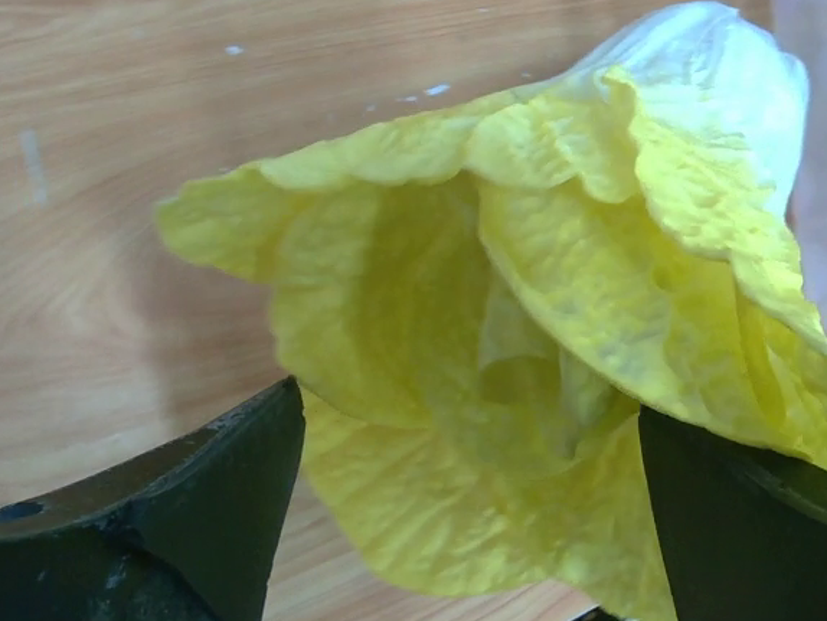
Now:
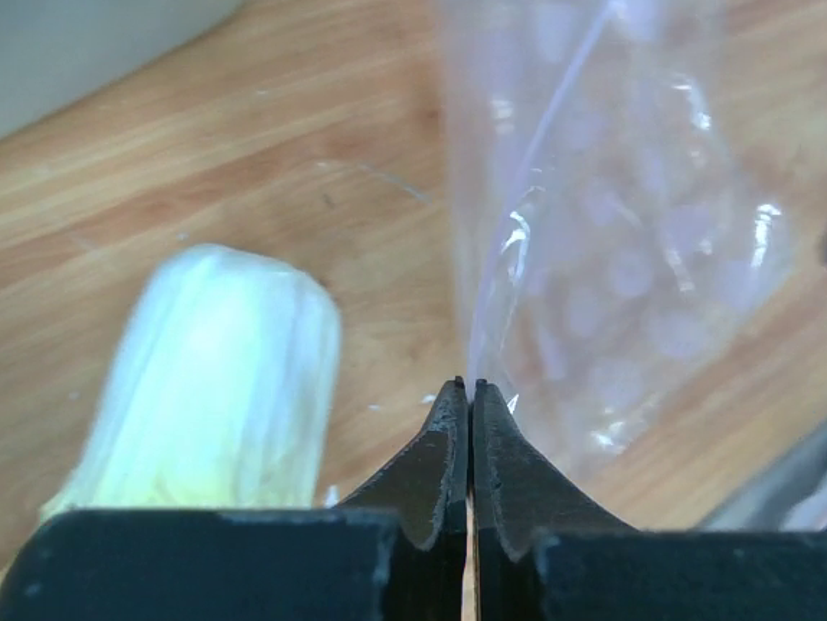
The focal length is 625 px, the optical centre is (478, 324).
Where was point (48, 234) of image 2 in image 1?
out of view
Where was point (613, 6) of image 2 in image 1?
out of view
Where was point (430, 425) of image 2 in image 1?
on the gripper
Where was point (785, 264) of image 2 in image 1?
out of view
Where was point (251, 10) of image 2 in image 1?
out of view
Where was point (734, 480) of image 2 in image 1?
out of view
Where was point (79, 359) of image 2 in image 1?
[382, 72]
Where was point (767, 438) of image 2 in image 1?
out of view
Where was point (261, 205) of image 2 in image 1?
out of view
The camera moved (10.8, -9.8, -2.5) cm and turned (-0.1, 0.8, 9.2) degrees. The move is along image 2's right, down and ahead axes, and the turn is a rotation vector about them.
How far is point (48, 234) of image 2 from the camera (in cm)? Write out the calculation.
In image 1: out of view, so can't triangulate
Depth by eye ~ 24.5 cm
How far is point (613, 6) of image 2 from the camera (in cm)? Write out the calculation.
In image 1: out of view, so can't triangulate
Depth by eye ~ 35.4 cm
